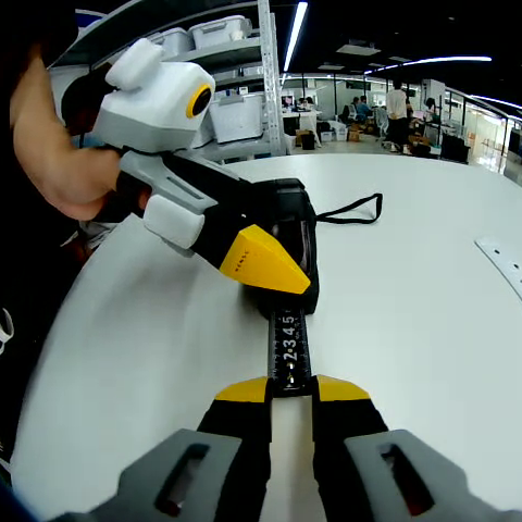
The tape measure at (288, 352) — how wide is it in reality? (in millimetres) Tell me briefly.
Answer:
The true width of the tape measure at (288, 352) is 22 mm.
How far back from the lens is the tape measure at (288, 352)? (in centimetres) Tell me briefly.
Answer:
The tape measure at (288, 352) has a depth from the camera of 12.5 cm.
